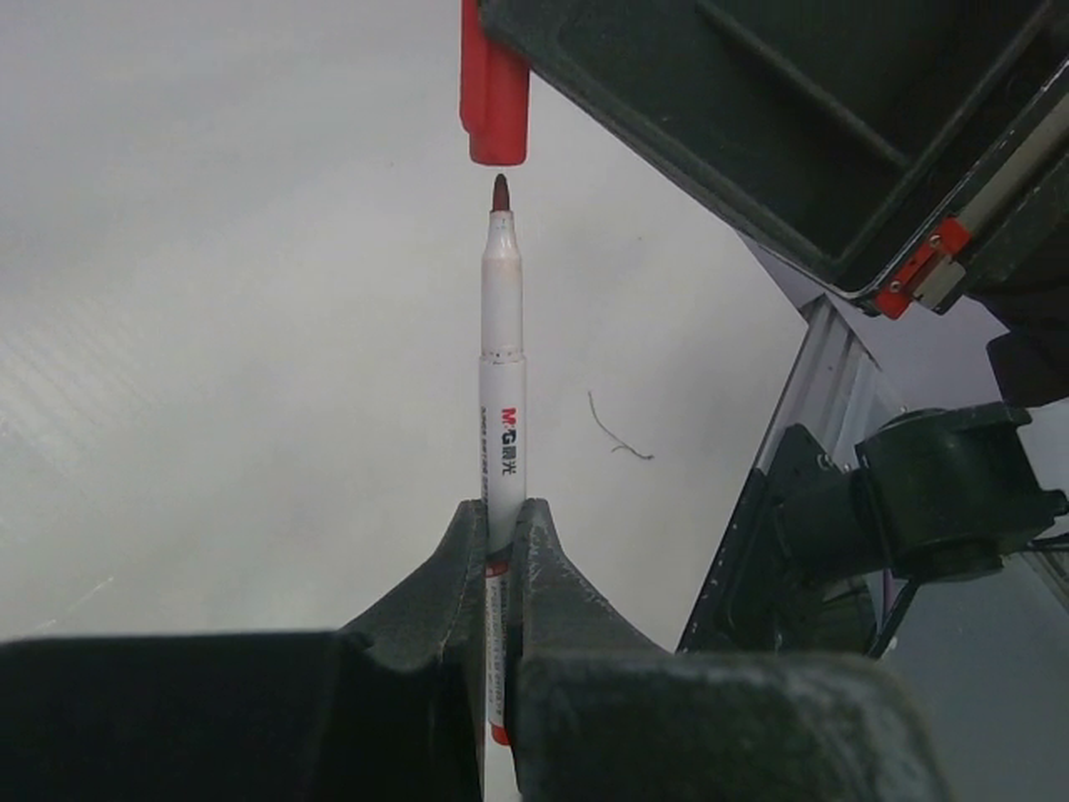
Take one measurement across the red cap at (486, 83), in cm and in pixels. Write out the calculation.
Actual span ~ 1.2 cm
Opposite edges: (462, 83), (528, 84)
Apparent span = sqrt((528 - 462)**2 + (84 - 83)**2) = 66 px
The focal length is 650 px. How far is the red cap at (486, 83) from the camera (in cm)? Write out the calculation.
Distance from the camera = focal length * actual span / apparent span = 650 * 1.2 / 66 = 11.8 cm
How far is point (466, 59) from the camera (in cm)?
11.0
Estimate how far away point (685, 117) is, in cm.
11.4
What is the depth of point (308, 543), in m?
0.252
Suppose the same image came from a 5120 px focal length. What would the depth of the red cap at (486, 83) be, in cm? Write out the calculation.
Distance from the camera = focal length * actual span / apparent span = 5120 * 1.2 / 66 = 93.1 cm
